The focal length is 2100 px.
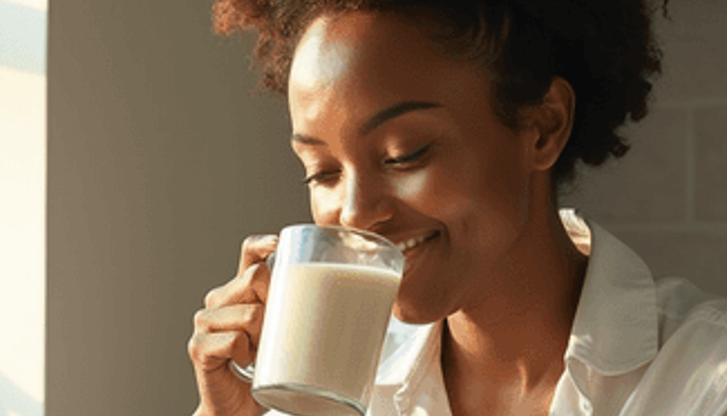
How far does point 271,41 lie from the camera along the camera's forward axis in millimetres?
1998

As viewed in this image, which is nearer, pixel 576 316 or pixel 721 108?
pixel 576 316

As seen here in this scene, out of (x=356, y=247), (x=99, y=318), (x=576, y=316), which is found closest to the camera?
(x=356, y=247)

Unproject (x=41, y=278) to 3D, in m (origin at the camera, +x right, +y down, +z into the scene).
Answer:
(-0.38, 0.08, 2.46)

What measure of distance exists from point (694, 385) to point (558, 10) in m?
0.36

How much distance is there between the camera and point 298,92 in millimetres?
1815

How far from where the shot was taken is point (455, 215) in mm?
1792

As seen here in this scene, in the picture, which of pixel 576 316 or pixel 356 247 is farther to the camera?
pixel 576 316

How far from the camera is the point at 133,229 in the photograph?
8.66 feet

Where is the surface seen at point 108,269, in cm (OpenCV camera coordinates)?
(-32, 8, 259)

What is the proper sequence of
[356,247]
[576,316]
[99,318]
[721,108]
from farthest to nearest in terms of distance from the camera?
[721,108] > [99,318] > [576,316] > [356,247]

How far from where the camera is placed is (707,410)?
174 cm

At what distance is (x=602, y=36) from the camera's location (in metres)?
1.95

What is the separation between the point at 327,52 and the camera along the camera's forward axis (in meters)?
1.80

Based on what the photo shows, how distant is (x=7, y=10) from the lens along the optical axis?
251 cm

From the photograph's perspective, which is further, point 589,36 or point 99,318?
point 99,318

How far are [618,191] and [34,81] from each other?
1.11m

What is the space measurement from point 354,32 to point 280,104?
122 cm

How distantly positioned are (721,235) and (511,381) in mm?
1282

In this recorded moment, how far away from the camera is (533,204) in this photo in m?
1.94

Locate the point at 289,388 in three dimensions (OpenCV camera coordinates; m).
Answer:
(-0.06, 0.14, 1.62)

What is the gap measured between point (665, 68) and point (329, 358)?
173cm

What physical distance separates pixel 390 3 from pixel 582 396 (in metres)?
0.38
